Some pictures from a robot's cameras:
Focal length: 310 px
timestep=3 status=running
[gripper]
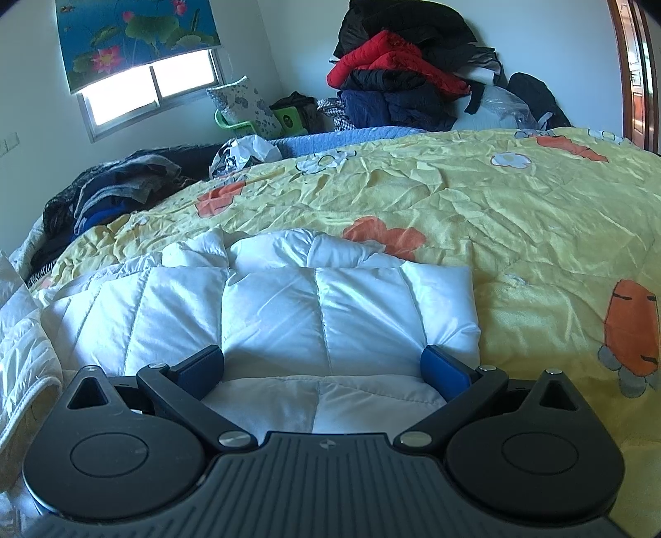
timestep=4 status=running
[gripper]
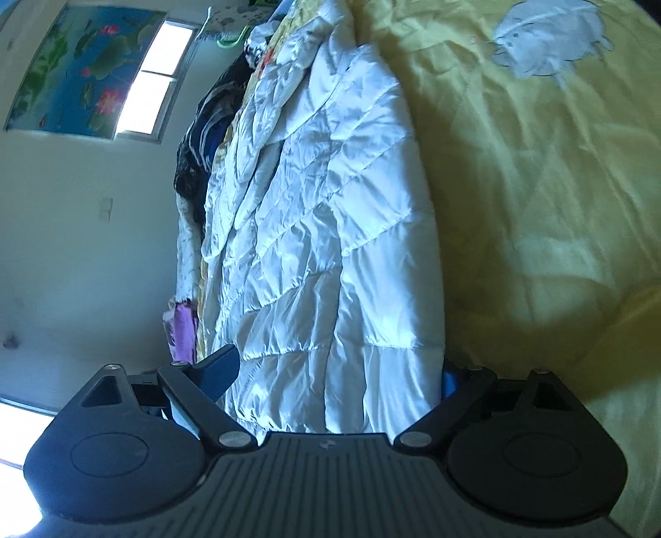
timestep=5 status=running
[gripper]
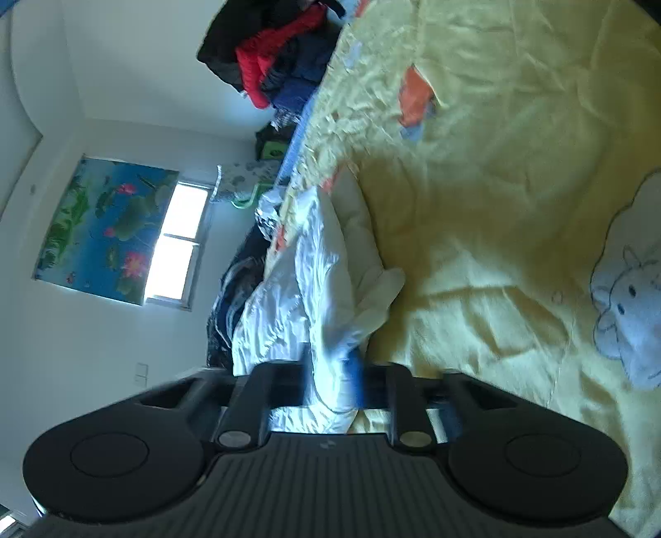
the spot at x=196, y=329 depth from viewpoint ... 2.156 m
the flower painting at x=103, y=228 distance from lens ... 2.060 m
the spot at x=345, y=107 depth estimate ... 0.410 m
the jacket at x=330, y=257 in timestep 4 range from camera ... 0.215 m
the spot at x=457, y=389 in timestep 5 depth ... 0.074 m
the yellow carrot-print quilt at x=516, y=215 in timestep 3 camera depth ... 0.228 m
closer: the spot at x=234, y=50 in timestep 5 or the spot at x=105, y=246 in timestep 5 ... the spot at x=234, y=50 in timestep 5
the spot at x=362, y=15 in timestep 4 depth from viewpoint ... 0.252 m
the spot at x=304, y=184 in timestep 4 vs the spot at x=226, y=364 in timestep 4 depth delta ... 0.146 m
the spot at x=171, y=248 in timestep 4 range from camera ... 2.129 m
